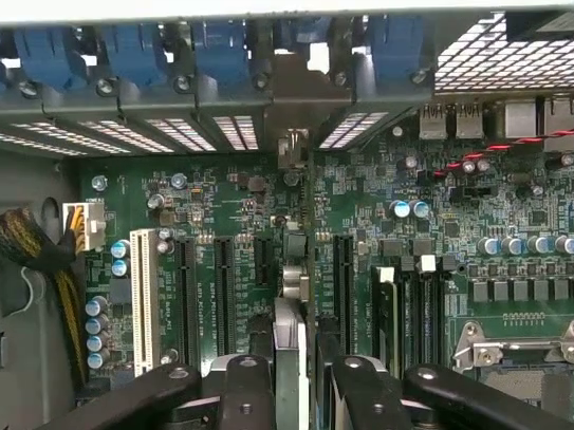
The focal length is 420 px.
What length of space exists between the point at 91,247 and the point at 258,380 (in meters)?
0.131

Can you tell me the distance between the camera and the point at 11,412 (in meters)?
0.165

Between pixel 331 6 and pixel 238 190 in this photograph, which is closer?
pixel 331 6

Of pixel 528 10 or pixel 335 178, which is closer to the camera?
pixel 528 10

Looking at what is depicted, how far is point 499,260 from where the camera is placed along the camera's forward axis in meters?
0.221

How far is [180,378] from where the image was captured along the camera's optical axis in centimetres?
9.8

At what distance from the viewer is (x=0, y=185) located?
0.159 meters

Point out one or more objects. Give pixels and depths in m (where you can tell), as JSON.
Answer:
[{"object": "gpu", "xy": [292, 307]}, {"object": "mobo", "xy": [461, 213], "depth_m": 0.220}]

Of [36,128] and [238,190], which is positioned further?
[238,190]

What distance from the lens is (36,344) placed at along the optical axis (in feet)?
0.599

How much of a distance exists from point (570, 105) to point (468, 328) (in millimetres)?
118

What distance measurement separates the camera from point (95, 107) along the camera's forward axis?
10.6cm

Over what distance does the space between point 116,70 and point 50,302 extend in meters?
0.144

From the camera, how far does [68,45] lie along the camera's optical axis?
0.306 feet

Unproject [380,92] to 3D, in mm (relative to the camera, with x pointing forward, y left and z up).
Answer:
(108, -24, 32)

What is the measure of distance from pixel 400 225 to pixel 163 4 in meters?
0.178

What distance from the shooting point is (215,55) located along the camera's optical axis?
0.311ft

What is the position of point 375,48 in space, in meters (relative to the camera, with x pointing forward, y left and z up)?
(0.096, -0.021, 0.039)
